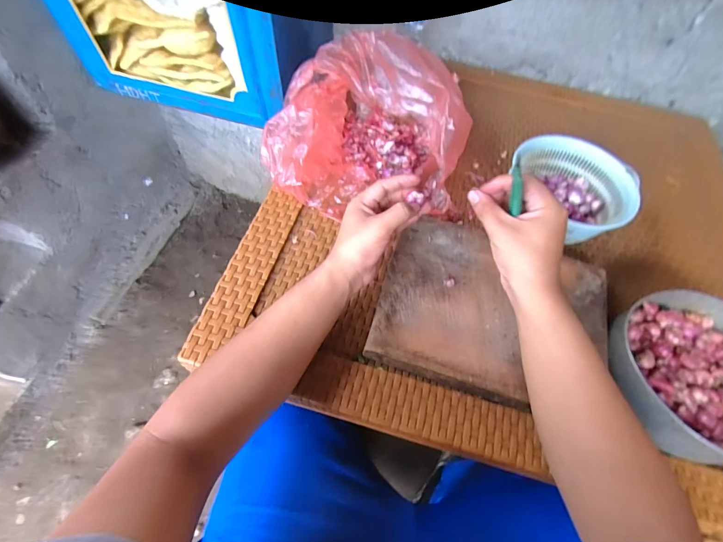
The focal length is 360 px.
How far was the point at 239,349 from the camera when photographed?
374 millimetres

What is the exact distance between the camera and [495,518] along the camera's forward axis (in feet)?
1.63

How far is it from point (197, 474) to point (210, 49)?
2.326 ft

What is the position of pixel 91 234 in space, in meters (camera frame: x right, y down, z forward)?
(-0.834, -0.112, 1.115)

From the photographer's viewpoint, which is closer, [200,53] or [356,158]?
[356,158]

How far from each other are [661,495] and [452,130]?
488 millimetres

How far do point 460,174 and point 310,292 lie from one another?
1.277ft

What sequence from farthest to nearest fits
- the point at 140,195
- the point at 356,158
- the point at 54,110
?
the point at 140,195 > the point at 54,110 > the point at 356,158

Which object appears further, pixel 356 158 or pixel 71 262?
pixel 71 262

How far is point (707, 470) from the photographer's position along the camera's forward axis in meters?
0.42

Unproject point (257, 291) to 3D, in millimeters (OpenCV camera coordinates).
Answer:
(-139, 27, 487)

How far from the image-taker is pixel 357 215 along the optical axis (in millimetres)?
436

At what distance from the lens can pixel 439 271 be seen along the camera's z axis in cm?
49.9

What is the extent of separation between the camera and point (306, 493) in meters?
0.46

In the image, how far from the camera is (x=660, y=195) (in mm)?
654

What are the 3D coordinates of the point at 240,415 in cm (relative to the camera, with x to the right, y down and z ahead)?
(-12.0, 14.3, 35.8)

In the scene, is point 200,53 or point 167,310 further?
point 167,310

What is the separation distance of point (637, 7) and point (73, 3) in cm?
105.5

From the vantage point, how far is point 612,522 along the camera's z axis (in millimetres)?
322

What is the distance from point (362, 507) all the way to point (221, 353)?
0.908 ft

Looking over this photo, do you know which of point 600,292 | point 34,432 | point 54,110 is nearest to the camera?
point 600,292

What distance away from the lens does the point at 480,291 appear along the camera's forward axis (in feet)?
1.61

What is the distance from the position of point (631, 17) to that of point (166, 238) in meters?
1.46
